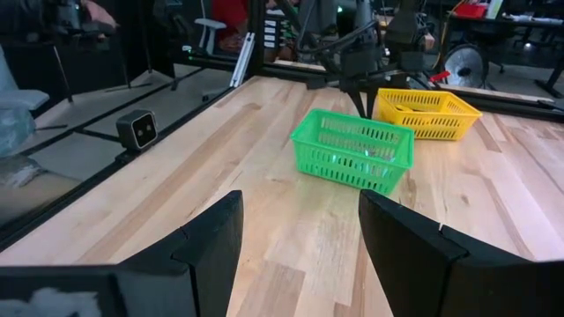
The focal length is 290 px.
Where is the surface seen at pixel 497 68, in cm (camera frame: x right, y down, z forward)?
(264.2, -110.7, 345.5)

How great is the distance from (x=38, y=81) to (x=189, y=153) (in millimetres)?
2657

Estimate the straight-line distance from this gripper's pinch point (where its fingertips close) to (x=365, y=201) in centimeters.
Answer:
2.1

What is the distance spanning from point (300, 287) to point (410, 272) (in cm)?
20.0

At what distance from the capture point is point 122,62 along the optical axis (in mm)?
2896

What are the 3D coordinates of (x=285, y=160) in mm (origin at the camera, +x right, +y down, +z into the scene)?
(6, 3, 425)

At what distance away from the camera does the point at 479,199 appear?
37.4 cm

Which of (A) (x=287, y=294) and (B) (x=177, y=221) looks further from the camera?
(B) (x=177, y=221)

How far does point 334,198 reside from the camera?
0.359 metres

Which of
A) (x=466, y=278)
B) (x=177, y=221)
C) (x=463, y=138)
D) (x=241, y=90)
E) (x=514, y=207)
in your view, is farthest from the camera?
(x=241, y=90)

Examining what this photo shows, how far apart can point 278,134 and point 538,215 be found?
1.228 ft

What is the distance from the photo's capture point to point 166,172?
1.258 ft

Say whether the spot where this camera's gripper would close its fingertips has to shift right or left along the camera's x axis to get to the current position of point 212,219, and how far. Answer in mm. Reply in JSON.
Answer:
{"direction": "left", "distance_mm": 29}

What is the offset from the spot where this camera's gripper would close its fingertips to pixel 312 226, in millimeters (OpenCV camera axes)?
(24, 56, 207)

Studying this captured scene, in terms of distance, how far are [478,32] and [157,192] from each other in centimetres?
390.6

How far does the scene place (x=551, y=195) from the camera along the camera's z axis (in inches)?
15.35

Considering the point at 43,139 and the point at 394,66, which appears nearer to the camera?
the point at 394,66

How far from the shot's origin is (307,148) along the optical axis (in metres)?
0.368

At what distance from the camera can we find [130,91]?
2903 millimetres

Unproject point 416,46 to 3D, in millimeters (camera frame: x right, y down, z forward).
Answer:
(208, -173, 437)

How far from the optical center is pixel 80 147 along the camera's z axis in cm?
195.9

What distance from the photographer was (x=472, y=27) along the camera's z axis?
311.4 centimetres

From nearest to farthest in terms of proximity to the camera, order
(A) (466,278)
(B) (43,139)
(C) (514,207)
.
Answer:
(A) (466,278) → (C) (514,207) → (B) (43,139)

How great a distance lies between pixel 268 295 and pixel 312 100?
471mm

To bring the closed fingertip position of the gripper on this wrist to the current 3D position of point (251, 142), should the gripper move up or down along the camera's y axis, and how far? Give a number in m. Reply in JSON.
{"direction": "up", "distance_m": 0.046}

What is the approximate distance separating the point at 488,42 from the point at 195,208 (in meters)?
3.961

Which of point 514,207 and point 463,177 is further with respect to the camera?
point 463,177
